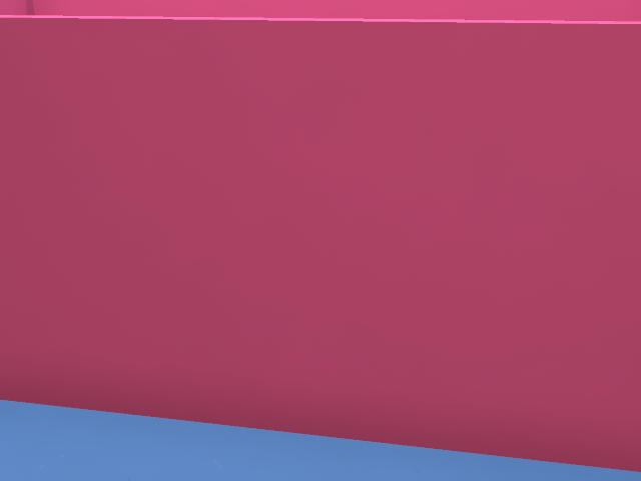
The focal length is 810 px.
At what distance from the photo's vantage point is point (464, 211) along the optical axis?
1.217 ft

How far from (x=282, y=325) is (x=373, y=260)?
6.2 centimetres

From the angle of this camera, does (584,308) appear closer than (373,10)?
Yes

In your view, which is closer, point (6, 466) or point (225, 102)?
point (225, 102)

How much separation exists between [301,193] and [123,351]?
142 millimetres

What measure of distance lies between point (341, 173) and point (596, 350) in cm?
14.7

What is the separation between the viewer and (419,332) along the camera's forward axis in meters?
0.402

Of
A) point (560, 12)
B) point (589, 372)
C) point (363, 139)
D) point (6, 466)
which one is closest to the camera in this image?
point (363, 139)

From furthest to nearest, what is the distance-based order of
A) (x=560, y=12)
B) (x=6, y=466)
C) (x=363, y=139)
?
(x=560, y=12) → (x=6, y=466) → (x=363, y=139)

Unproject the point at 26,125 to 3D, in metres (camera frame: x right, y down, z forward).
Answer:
(-0.144, -0.056, 0.399)

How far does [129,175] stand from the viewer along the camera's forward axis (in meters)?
0.399

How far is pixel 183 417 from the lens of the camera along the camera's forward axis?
45.5 centimetres

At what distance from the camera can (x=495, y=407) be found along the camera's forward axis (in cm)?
41.0

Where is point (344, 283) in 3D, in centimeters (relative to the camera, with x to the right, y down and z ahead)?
(1.2, 2.1, 39.9)

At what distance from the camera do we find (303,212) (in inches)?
15.27

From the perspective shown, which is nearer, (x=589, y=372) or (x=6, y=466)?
(x=589, y=372)

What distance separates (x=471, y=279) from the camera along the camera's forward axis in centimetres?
38.4

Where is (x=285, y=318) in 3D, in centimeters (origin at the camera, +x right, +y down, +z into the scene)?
(-1.8, 4.0, 41.4)

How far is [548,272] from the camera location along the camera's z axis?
375 mm

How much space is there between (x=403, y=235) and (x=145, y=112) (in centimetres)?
13.4

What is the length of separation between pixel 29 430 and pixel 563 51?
340 mm

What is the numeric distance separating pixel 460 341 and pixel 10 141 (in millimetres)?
244

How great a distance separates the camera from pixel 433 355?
0.405 metres
